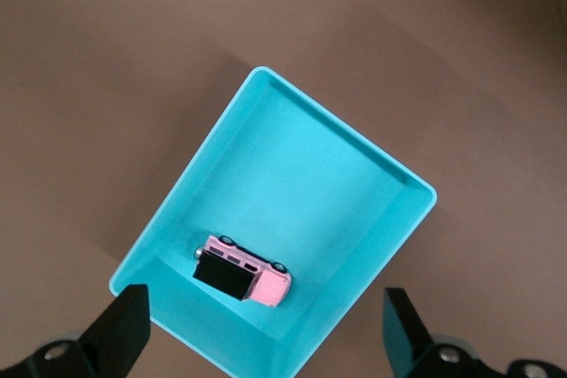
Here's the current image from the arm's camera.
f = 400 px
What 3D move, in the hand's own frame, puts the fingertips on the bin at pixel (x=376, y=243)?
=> right: 11.2cm, down: 9.0cm, forward: 31.3cm
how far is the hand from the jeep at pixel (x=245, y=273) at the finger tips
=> 35.8cm
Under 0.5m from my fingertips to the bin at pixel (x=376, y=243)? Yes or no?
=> yes
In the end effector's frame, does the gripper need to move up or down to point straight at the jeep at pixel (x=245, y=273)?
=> down
